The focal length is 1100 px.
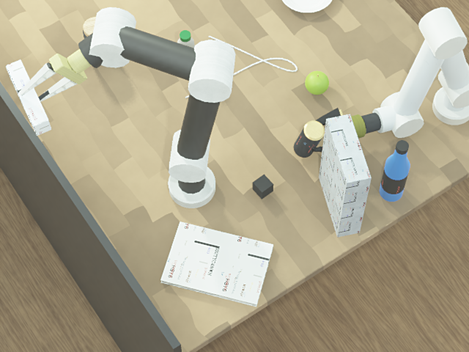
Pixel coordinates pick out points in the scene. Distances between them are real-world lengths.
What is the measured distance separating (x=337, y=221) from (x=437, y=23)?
534 millimetres

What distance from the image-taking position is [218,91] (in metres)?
2.319

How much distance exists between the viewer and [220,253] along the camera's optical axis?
2.714 m

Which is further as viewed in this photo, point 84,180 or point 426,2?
point 426,2

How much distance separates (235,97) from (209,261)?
19.37 inches

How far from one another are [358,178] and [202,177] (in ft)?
1.287

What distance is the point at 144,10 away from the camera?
309.1 cm

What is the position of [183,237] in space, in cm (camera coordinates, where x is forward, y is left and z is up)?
(273.4, 12.6, -15.4)

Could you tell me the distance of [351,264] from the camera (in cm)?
363.1

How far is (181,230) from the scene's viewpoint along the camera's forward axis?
274.4cm

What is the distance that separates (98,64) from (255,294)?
67.2 centimetres

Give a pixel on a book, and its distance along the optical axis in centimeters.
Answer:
(217, 264), 270.0 centimeters

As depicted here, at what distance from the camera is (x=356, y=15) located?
121.24 inches

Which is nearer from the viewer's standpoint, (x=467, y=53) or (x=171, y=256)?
(x=171, y=256)

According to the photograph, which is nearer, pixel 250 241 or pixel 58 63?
pixel 58 63

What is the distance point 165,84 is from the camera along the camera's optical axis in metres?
2.972

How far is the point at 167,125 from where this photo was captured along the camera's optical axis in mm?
2909

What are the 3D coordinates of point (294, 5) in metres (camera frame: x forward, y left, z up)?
(3.083, -0.167, 0.477)

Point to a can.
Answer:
(308,138)
